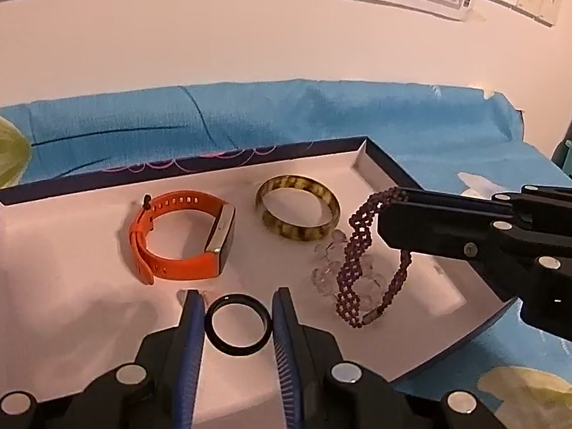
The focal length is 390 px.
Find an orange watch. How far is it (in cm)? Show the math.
Location: (203, 266)
Edges: (129, 241), (233, 231)
Size in the image = √((233 - 129)² + (241 - 231)²) = 104 px
Real size ≈ 6.0 cm
Distance from the camera = focal length × real size / size in the image = 390 × 6.0 / 104 = 22.5 cm
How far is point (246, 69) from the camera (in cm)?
34.0
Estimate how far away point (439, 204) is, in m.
0.132
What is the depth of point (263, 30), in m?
0.322
